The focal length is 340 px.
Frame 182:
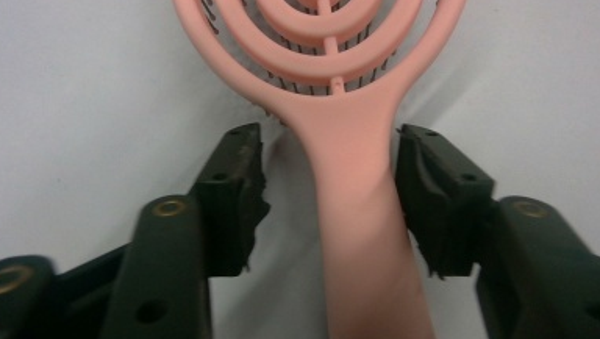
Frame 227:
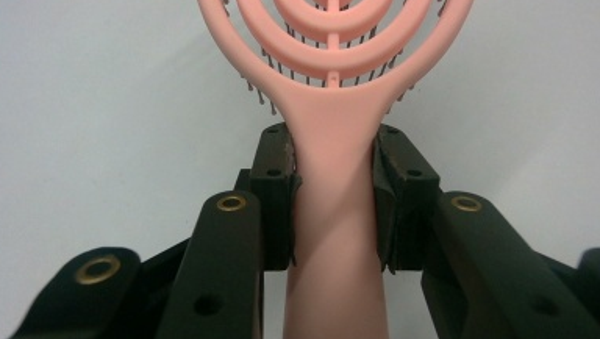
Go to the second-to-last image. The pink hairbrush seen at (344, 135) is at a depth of 8.1 cm.
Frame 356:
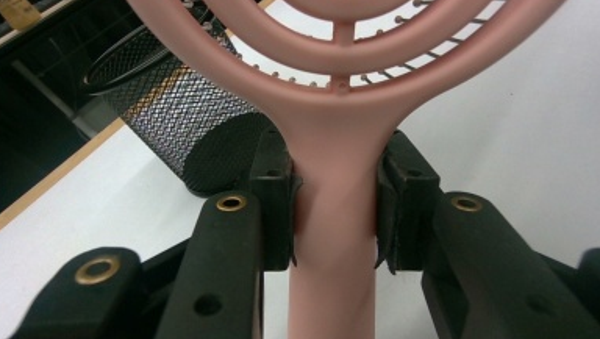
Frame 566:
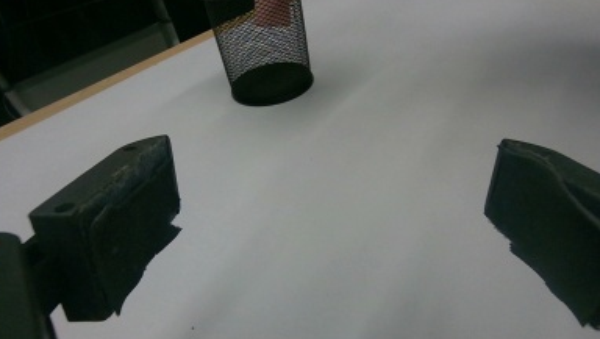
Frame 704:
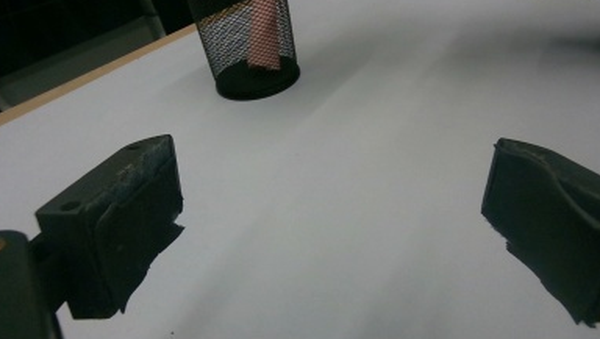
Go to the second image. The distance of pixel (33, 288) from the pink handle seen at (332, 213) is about 14.6 cm.
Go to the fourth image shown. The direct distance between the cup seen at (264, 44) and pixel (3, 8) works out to 161.5 cm.
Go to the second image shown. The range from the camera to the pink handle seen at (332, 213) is 9.4 cm.
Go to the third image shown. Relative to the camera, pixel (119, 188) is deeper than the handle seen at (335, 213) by 21.1 cm.
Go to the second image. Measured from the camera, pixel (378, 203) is 9.0 cm away.
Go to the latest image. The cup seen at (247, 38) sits 27.8 cm from the camera.
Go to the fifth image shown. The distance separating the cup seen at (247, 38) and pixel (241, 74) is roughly 3.2 cm.
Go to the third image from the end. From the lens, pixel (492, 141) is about 17.4 cm away.
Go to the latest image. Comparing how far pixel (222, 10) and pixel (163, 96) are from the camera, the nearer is pixel (222, 10).
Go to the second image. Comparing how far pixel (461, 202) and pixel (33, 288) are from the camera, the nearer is pixel (461, 202).
